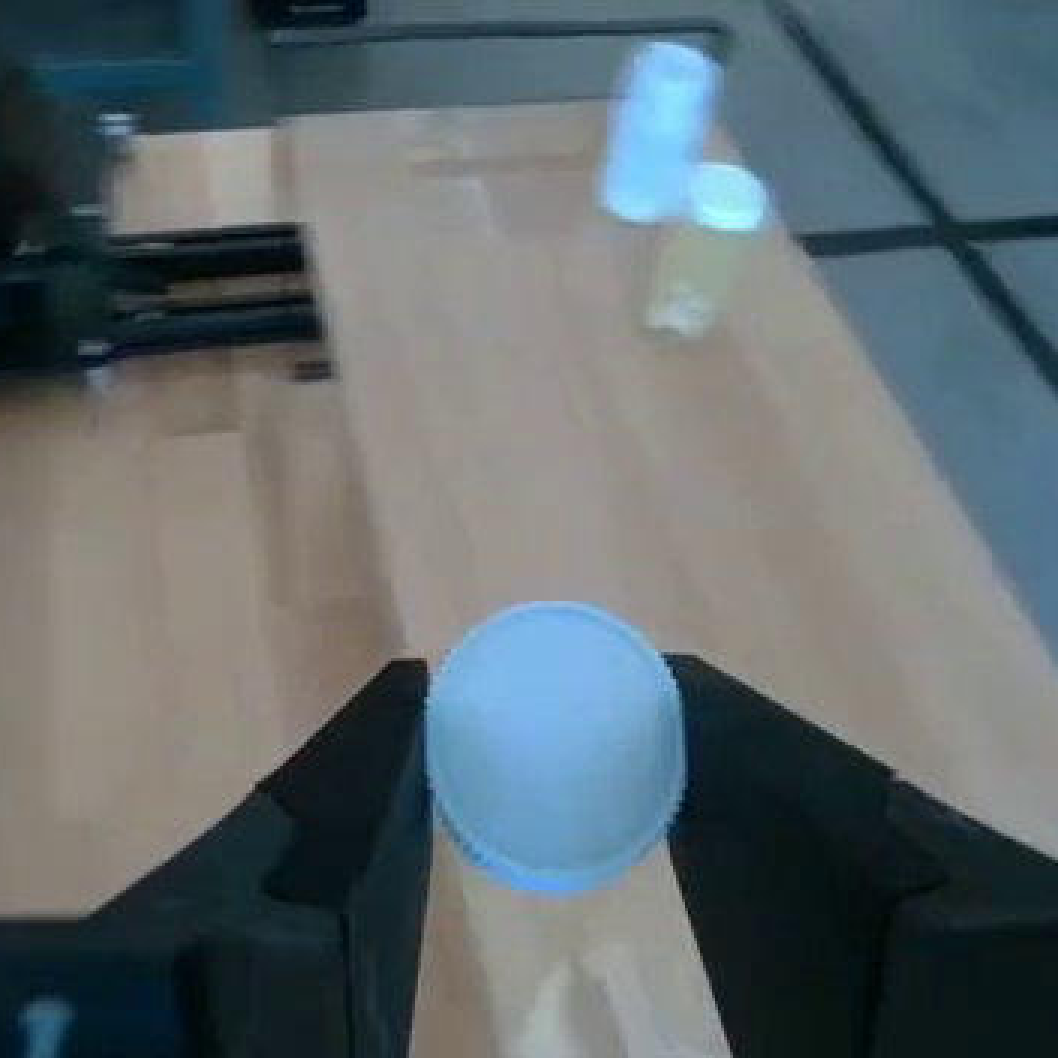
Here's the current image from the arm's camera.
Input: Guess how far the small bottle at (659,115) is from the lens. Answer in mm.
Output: 365
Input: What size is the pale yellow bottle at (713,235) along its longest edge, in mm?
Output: 64
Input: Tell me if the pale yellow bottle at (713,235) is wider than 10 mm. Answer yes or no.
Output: yes
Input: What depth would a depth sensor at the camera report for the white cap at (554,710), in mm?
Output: 94
